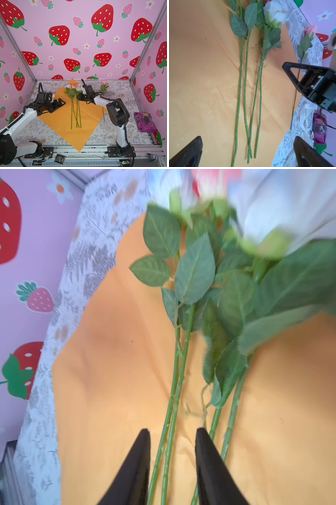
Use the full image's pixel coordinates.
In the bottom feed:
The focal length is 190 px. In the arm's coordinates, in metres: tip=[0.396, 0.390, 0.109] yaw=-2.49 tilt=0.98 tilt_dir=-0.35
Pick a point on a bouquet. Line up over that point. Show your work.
Bouquet: pixel (195, 270)
Going straight down, the gripper lands at: (235, 422)
Offset right in the picture ≈ -0.014 m
Offset up in the picture ≈ 0.127 m
Picture right, in the arm's axes = (cos(yaw), sin(yaw)) = (cos(-2.49), sin(-2.49)) = (-0.795, -0.606)
Picture up, in the arm's axes = (-sin(yaw), cos(yaw)) = (0.606, -0.795)
Move = offset right * picture right + offset up * picture up = -0.014 * (-0.795, -0.606) + 0.127 * (0.606, -0.795) = (0.088, -0.092) m
New position = tip + move = (0.396, 0.390) + (0.088, -0.092) = (0.484, 0.298) m
Distance to move = sqrt(0.088^2 + (-0.092)^2) = 0.127 m
Lined up before moving (within 0.02 m)? 0.127 >= 0.02, so no
